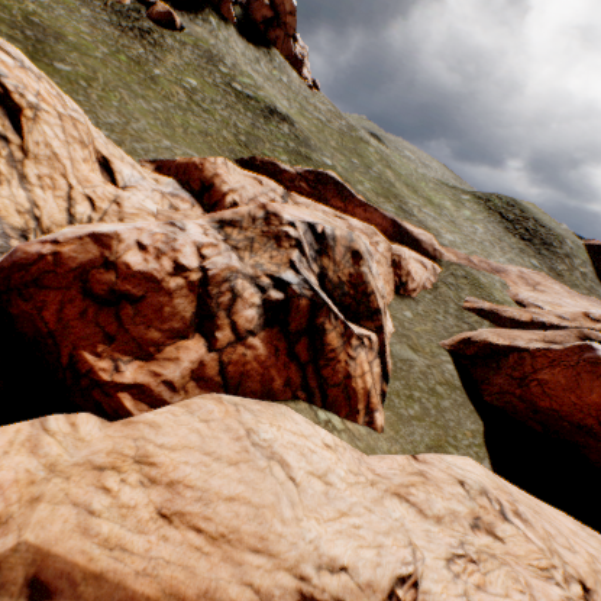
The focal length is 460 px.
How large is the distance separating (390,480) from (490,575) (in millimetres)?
3645

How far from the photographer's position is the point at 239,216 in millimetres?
18464

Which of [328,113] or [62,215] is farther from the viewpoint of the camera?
[328,113]

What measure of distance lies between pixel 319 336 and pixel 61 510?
991 cm

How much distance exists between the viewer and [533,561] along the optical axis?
1249cm

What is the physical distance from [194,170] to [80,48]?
20844 millimetres

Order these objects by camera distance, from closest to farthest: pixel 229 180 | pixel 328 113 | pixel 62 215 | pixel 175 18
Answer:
1. pixel 62 215
2. pixel 229 180
3. pixel 175 18
4. pixel 328 113

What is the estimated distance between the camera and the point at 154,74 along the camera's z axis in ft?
142

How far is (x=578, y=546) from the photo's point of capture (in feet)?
47.2

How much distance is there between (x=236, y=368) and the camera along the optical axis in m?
14.7

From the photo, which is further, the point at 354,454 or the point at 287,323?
the point at 287,323

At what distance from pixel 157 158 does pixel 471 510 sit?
87.5 ft

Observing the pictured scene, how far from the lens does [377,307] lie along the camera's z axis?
66.6 feet

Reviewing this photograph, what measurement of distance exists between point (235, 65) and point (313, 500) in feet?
174

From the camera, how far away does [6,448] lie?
1039 cm

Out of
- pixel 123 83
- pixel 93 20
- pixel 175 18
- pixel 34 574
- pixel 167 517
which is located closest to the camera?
pixel 34 574

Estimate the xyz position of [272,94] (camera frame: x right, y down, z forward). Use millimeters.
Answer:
(-3066, -22598, 54774)

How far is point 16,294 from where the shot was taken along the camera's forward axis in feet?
42.1

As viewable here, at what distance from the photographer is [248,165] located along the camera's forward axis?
1503 inches

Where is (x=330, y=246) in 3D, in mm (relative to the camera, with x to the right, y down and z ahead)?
(1266, -2133, 19637)

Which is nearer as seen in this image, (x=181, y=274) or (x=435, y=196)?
(x=181, y=274)

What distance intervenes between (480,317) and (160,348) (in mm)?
25782

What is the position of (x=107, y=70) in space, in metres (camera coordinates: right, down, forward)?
(-14.82, -17.45, 37.94)
